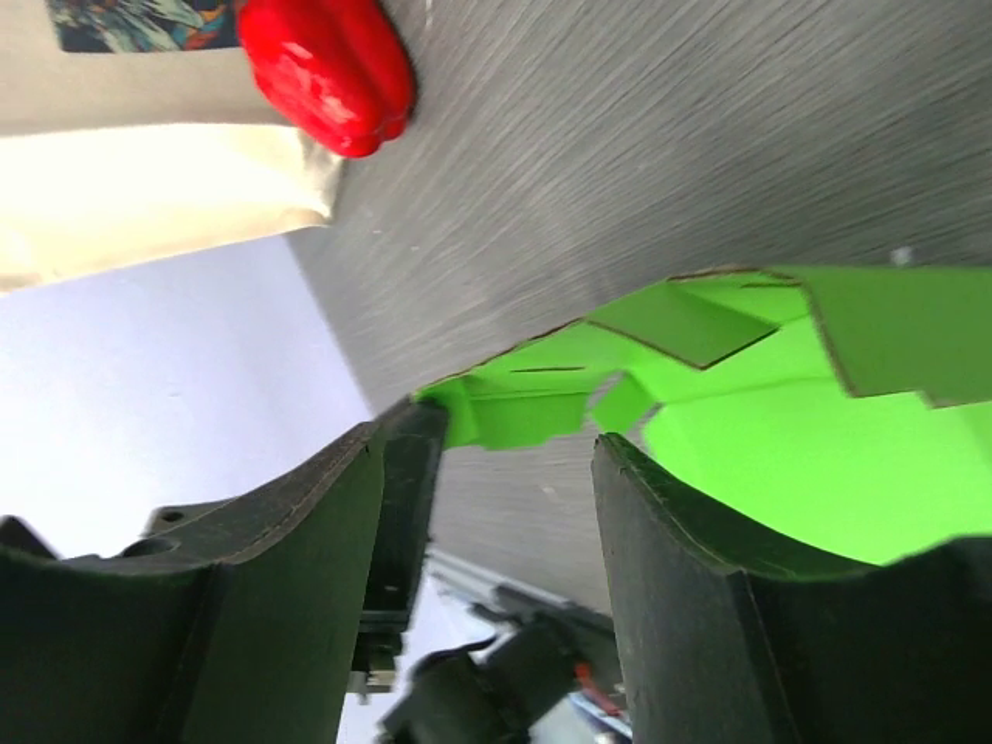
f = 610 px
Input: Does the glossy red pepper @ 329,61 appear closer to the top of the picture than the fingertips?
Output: yes
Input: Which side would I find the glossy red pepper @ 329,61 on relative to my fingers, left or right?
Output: left
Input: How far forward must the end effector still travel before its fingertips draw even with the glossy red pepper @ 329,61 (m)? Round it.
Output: 0.23
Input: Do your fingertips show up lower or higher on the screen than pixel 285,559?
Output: higher
